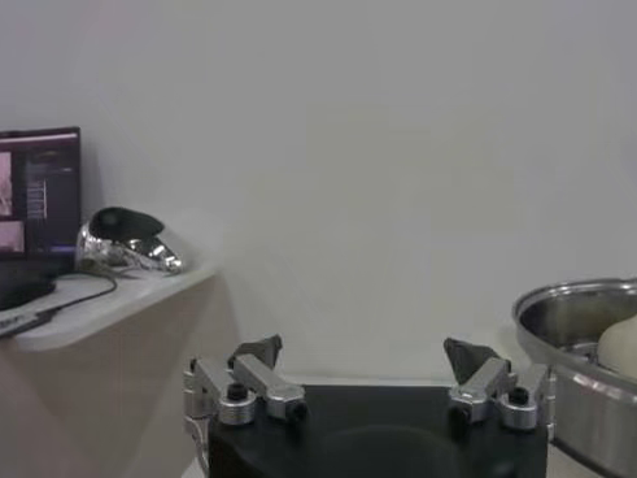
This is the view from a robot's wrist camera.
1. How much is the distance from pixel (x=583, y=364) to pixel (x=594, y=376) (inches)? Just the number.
0.4
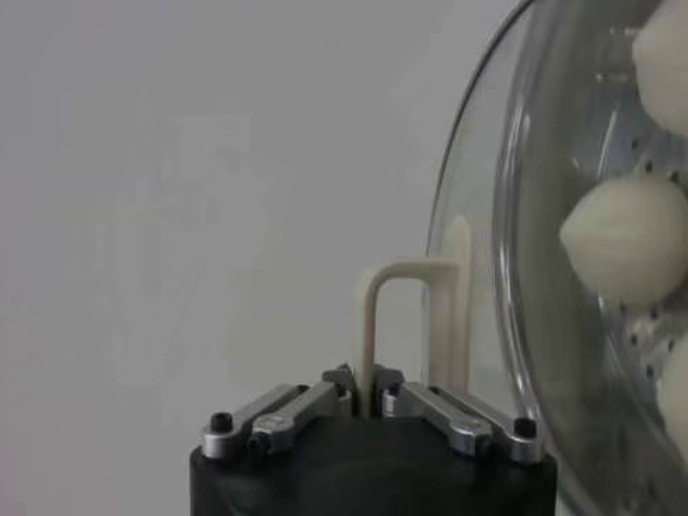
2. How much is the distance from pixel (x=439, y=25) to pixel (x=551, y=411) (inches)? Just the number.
16.8
